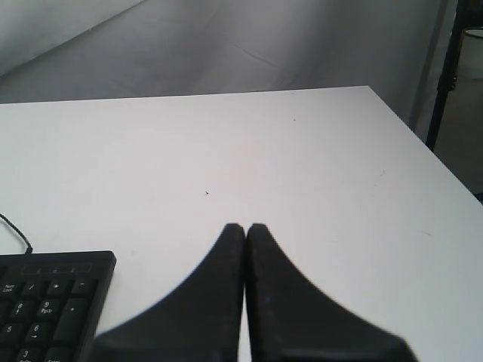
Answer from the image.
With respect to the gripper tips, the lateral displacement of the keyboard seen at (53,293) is 14 centimeters to the left.
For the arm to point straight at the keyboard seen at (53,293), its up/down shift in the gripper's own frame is 11 centimeters down.
